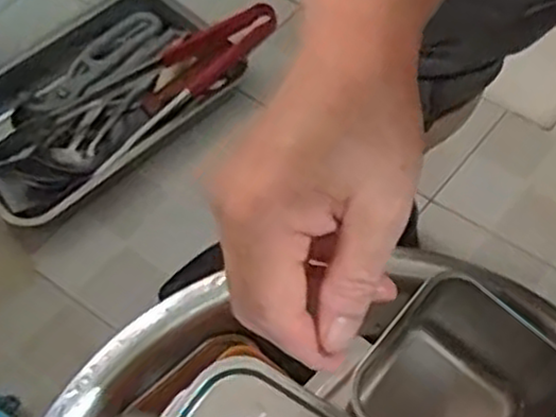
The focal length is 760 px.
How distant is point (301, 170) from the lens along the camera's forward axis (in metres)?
0.271

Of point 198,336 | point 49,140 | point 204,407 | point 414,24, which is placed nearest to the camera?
point 414,24

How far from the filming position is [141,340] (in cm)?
60.7

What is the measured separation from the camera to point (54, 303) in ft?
2.623

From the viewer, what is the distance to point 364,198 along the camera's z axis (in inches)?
10.88

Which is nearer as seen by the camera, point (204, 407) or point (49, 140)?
point (204, 407)

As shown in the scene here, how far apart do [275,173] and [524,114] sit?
0.633 m

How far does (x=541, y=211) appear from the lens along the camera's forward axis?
2.579 feet

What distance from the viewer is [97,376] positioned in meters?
0.593

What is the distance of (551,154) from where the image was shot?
817 millimetres

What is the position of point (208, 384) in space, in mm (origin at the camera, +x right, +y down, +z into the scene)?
(-46, 124, 540)

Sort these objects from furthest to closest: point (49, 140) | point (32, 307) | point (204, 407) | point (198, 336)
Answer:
point (49, 140)
point (32, 307)
point (198, 336)
point (204, 407)

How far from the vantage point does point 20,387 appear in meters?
0.742

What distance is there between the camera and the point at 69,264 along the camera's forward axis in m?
0.828

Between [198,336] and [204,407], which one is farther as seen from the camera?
[198,336]

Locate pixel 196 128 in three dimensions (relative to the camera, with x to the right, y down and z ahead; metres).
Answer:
(-0.083, -0.084, 0.897)

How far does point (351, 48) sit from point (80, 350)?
562 millimetres

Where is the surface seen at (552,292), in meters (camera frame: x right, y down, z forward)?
(0.278, 0.084, 0.737)

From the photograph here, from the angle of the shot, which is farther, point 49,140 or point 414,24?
point 49,140

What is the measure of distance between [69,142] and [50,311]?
0.652 ft

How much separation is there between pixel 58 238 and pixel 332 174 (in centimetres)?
63.8

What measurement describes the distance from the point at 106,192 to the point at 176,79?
0.148 m

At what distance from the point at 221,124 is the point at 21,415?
14.52 inches
